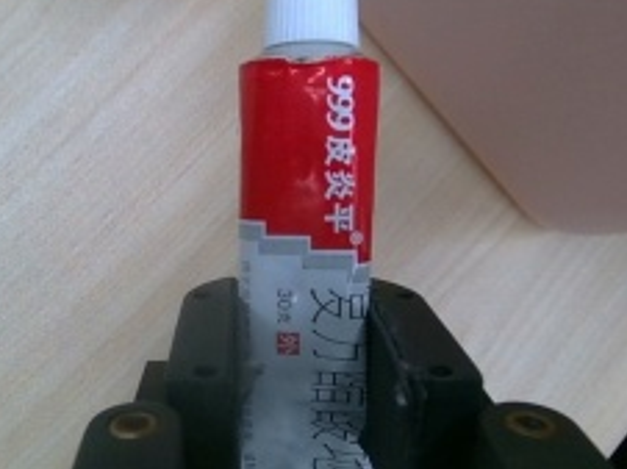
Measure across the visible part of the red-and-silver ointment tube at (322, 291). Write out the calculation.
Physical size ≈ 2.0 cm
Edges: (243, 290), (368, 292)
Size in the image = √((368 − 243)² + (292 − 290)²) = 125 px
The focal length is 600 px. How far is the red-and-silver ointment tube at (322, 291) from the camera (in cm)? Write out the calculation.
Depth = focal length × physical size / size in the image = 600 × 2.0 / 125 = 9.6 cm
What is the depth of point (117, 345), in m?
0.16
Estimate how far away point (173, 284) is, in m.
0.17
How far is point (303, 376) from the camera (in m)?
0.10
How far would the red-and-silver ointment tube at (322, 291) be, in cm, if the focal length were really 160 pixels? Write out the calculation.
Depth = focal length × physical size / size in the image = 160 × 2.0 / 125 = 2.6 cm
